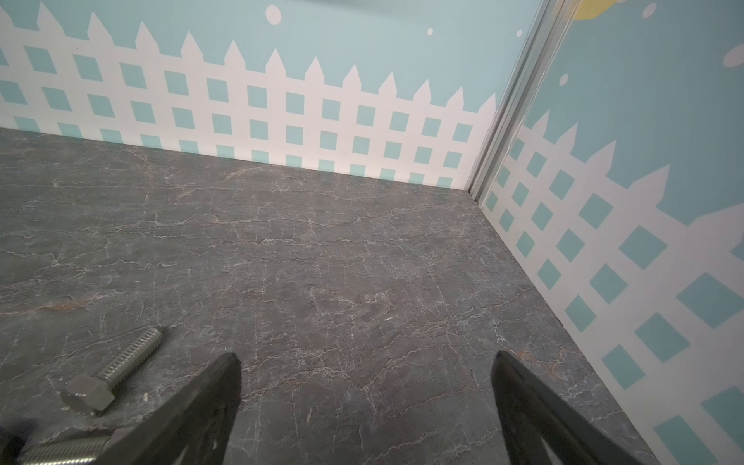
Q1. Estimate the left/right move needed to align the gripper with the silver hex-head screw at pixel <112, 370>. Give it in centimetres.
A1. left by 16.3 cm

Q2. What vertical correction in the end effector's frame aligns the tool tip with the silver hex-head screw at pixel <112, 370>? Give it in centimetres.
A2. down by 7.0 cm

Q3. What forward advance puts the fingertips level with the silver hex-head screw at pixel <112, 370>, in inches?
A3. 2.0 in

